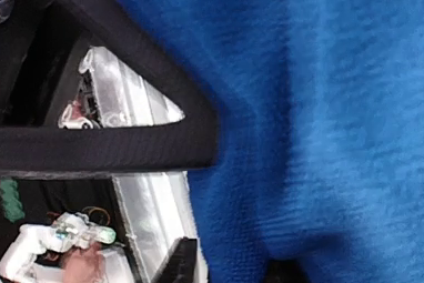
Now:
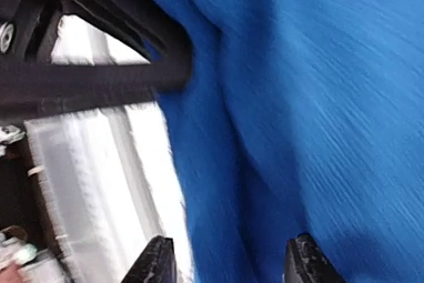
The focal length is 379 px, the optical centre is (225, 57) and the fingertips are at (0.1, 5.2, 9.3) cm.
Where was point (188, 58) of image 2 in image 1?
[211, 131]
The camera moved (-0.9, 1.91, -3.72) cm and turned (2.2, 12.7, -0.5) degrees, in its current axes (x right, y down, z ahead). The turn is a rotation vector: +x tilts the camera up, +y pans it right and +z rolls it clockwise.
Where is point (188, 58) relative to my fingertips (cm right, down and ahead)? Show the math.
In image 1: (211, 131)
Lens distortion: small
Without the rotation = (211, 131) rotated by (-2.2, -12.7, 0.5) degrees = (123, 149)
Shift in y = 149 - 58 = 91 px
Pixels from centre = 149 - 57 = 92 px
Depth = (focal length × move down - pixels from centre × move ahead) / shift = (379 × 1.91 - 92 × (-3.72)) / 91 = (723.89 - (-342.24)) / 91 = 1066.13 / 91 = 11.7 cm
Right of the camera = (x - centre x) × depth / focal length = (188 - 225) × 11.7 / 379 = -1.1 cm
Down from the camera = (y - centre y) × depth / focal length = (58 - 57) × 11.7 / 379 = 0.0 cm
Offset = (right, down, depth) - fingertips = (-1.1, 0.0, 11.7) - (0.1, 5.2, 9.3) = (-1.2, -5.2, 2.4) cm
Is that point where the fingertips would close? no
